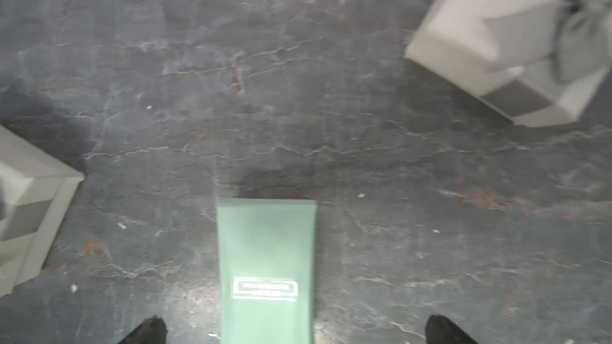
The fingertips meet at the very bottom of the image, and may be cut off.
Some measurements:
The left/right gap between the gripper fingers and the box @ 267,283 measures 1.6 cm left.
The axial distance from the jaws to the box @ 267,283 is 3.7 cm.
